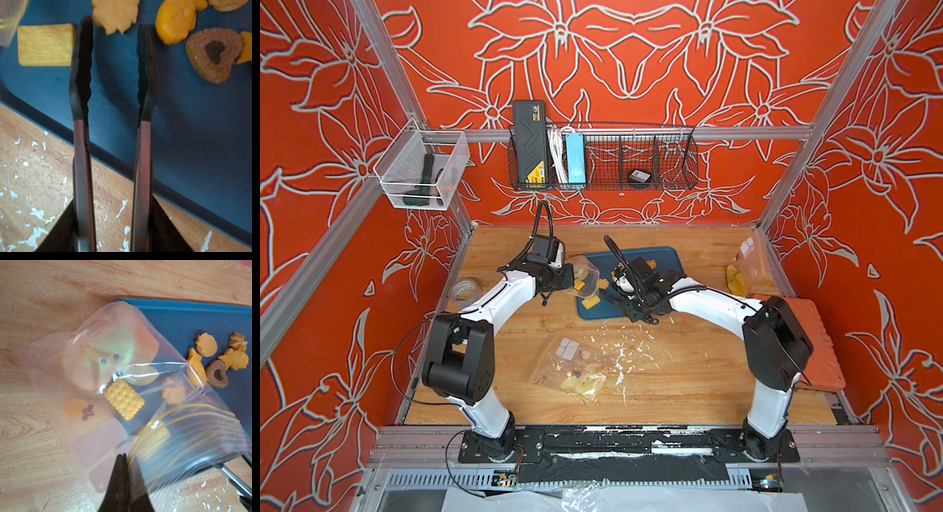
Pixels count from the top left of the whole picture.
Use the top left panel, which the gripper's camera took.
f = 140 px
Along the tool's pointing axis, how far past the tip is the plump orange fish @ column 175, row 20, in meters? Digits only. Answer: 0.092
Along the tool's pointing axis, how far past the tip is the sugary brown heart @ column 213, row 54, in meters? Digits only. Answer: 0.087
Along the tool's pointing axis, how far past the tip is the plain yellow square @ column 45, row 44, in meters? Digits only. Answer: 0.091
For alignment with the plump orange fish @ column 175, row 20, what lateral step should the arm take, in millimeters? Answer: right: 55
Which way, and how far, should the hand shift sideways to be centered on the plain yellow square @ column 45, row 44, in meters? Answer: left: 0.067
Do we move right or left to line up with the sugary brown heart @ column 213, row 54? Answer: right
